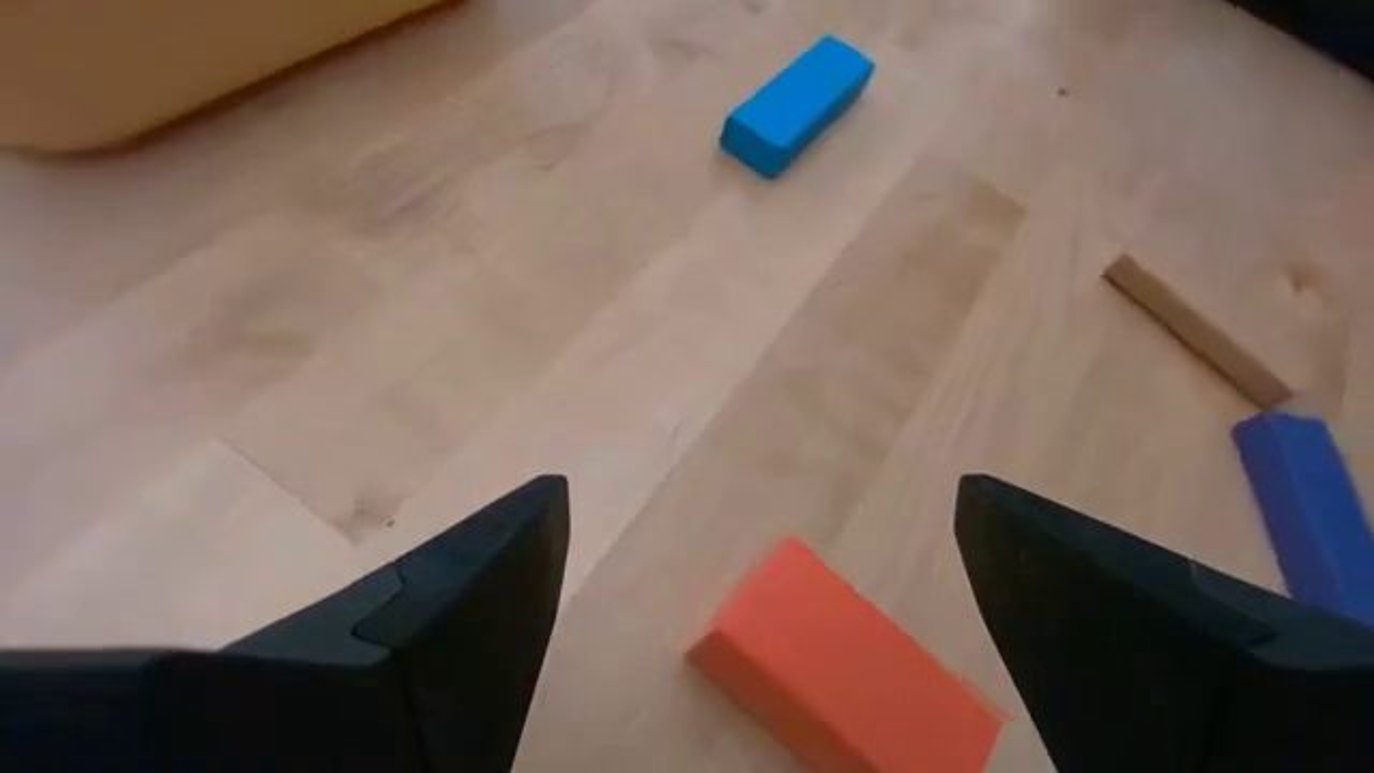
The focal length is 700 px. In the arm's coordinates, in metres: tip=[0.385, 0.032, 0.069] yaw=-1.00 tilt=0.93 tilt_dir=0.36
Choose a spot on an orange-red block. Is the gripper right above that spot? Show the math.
Orange-red block: pixel (808, 655)
Where the gripper would land: (653, 624)
Error right in the picture ≈ 0.026 m
Error up in the picture ≈ -0.012 m
Picture right, in the arm's axes = (cos(yaw), sin(yaw)) = (cos(-1.00), sin(-1.00)) = (0.540, -0.841)
Picture up, in the arm's axes = (-sin(yaw), cos(yaw)) = (0.841, 0.540)
Move = error right × picture right + error up × picture up = 0.026 × (0.540, -0.841) + (-0.012) × (0.841, 0.540) = (0.004, -0.028) m
New position = tip + move = (0.385, 0.032) + (0.004, -0.028) = (0.389, 0.004) m
Distance to move = √(0.004² + (-0.028)²) = 0.028 m
Lined up (within 0.02 m)? 0.028 ≥ 0.02, so no
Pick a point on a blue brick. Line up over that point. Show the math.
Blue brick: pixel (799, 104)
Where the gripper would land: (653, 624)
Error right in the picture ≈ 0.043 m
Error up in the picture ≈ 0.184 m
Picture right, in the arm's axes = (cos(yaw), sin(yaw)) = (cos(-1.00), sin(-1.00)) = (0.540, -0.841)
Picture up, in the arm's axes = (-sin(yaw), cos(yaw)) = (0.841, 0.540)
Move = error right × picture right + error up × picture up = 0.043 × (0.540, -0.841) + 0.184 × (0.841, 0.540) = (0.178, 0.063) m
New position = tip + move = (0.385, 0.032) + (0.178, 0.063) = (0.563, 0.095) m
Distance to move = √(0.178² + 0.063²) = 0.189 m
Already lined up (within 0.02 m)? 0.189 ≥ 0.02, so no
